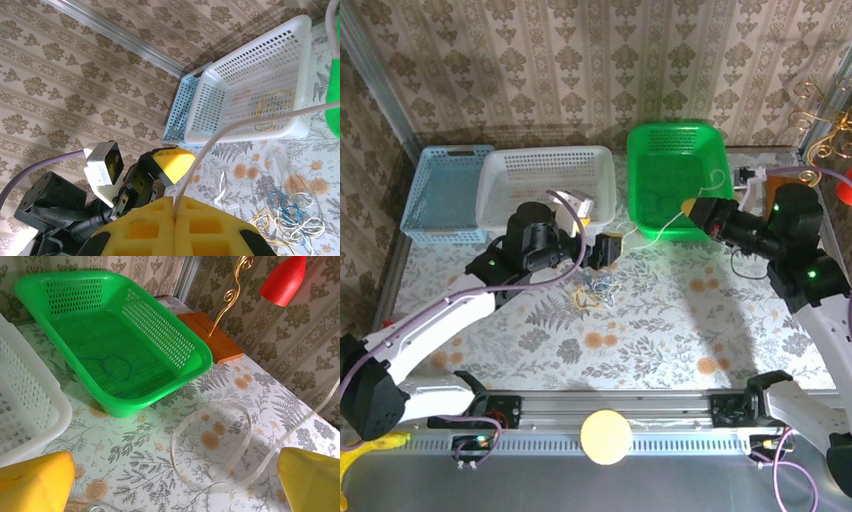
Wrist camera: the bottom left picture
In the gripper's forward direction, the gap from the tips to the green basket @ column 160, row 328 measures 44.1 cm.
Aligning the TCP with the green basket @ column 160, row 328 requires a shift to the left.
